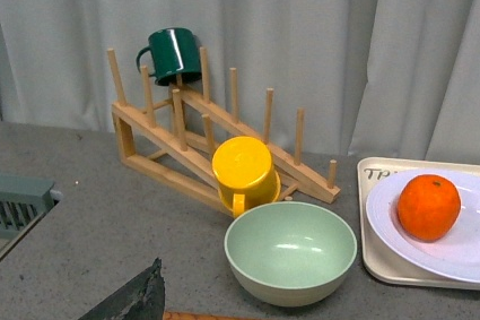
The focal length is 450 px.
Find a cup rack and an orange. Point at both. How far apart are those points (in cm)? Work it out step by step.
Cup rack: at (190, 149), depth ≈ 59.9 cm
Orange: at (428, 202), depth ≈ 52.3 cm
Offset across the image ≈ 30.4 cm
Depth offset = 59.9 - 52.3 = 7.6 cm
Distance = sqrt(offset across the image^2 + depth offset^2) = sqrt(30.4^2 + 7.6^2) = 31.3 cm
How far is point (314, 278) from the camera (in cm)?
49.0
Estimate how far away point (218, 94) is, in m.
0.711
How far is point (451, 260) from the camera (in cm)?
54.1
